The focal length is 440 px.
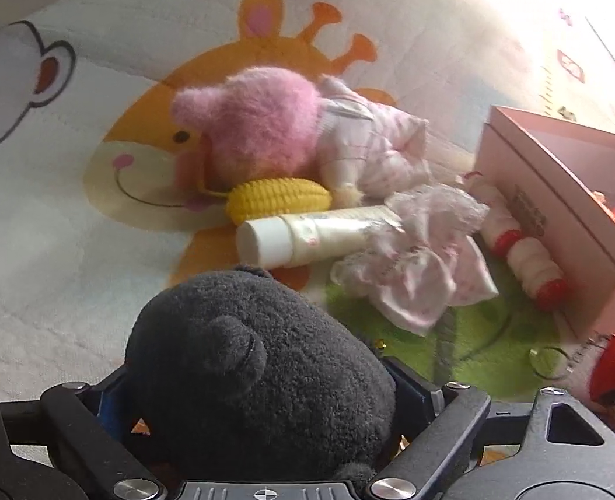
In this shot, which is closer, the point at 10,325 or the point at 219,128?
the point at 10,325

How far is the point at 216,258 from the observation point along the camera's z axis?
24.5 centimetres

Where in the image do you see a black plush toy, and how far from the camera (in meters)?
(256, 369), 0.098 meters

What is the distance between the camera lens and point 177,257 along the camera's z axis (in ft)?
0.80

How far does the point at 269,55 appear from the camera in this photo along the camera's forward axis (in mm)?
368

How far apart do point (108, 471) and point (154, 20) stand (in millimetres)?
411

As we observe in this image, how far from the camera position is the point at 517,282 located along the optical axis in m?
0.26

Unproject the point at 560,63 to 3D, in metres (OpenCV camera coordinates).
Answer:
(0.341, -0.245, 0.471)

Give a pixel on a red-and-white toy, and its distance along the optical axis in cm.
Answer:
[531, 263], 23.9 cm

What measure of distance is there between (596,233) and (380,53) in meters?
0.27

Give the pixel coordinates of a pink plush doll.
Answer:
(251, 122)

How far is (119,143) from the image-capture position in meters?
0.34

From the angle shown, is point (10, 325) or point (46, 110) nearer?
point (10, 325)

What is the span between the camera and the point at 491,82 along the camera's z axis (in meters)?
0.42

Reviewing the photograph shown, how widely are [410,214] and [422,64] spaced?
0.818 ft

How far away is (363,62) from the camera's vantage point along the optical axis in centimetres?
38.3

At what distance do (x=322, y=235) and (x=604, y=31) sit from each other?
0.68 meters

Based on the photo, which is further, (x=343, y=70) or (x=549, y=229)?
(x=343, y=70)

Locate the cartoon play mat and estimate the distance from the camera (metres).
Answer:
(0, 234), 0.249 metres

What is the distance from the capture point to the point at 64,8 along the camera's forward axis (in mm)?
361

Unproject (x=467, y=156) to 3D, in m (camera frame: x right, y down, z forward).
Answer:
(0.154, -0.089, 0.391)
